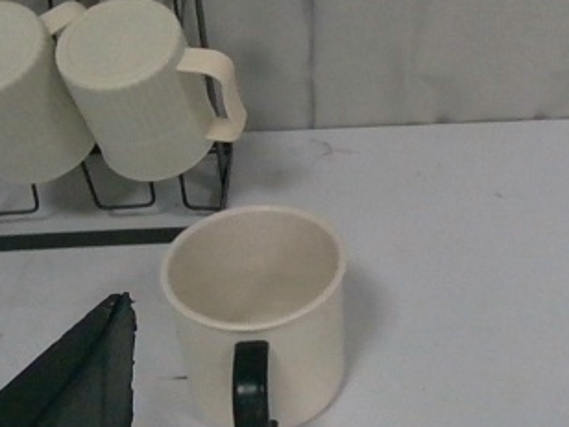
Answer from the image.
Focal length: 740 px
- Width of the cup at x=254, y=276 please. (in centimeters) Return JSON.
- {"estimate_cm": 8.2}
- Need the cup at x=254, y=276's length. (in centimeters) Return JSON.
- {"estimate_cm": 11.9}
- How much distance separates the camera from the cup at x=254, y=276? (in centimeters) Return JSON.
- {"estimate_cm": 44.1}
